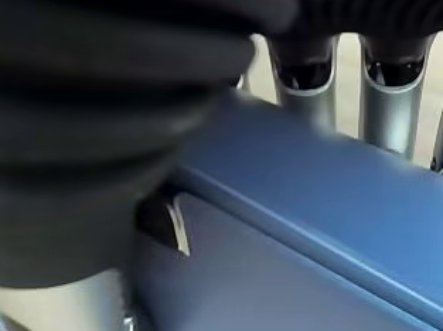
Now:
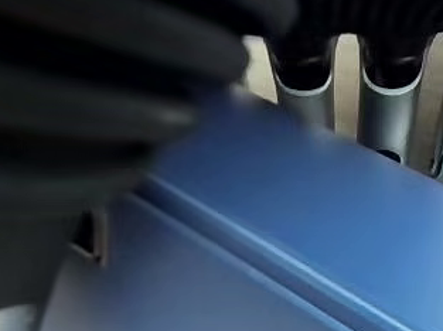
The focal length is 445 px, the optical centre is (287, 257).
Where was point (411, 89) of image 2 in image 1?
on the gripper
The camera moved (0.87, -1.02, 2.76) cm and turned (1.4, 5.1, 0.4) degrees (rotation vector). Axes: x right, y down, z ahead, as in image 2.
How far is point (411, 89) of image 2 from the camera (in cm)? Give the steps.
Same point in image 1: it moves with the camera, so can't triangulate
Estimated depth ≈ 11.1 cm
